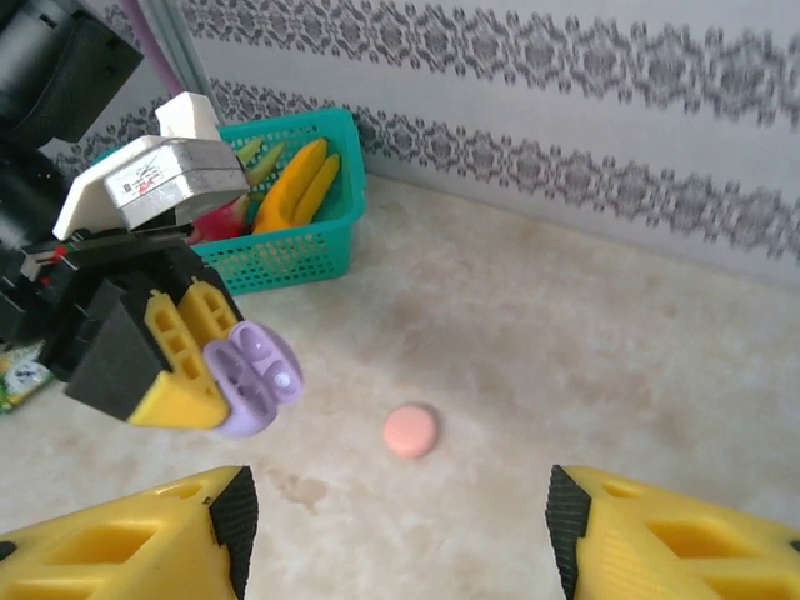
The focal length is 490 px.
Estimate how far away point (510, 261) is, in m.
0.585
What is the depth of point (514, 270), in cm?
57.3
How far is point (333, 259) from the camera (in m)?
0.564
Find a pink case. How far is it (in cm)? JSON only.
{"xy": [410, 430], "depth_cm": 43.1}
